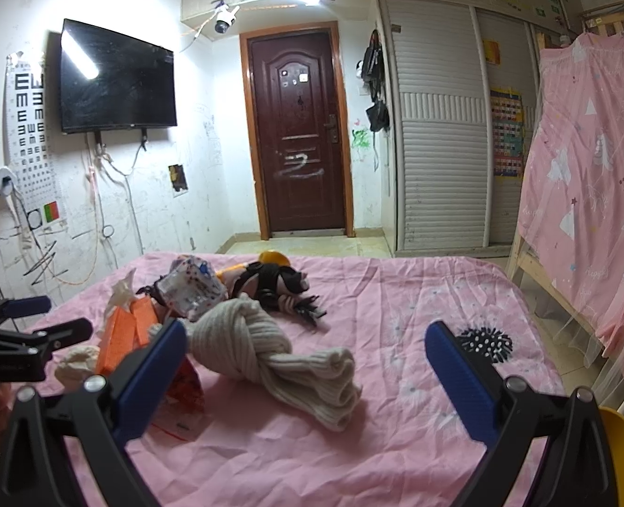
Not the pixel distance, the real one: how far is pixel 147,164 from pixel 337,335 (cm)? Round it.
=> 168 centimeters.
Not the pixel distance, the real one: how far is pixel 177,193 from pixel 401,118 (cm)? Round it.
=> 162 centimeters.
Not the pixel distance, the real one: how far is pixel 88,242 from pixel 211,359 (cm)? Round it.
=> 126 centimeters.
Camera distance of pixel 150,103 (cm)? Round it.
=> 131 centimeters.
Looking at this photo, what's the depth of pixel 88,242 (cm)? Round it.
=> 101 centimeters.
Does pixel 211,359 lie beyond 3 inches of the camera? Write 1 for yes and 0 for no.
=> 1
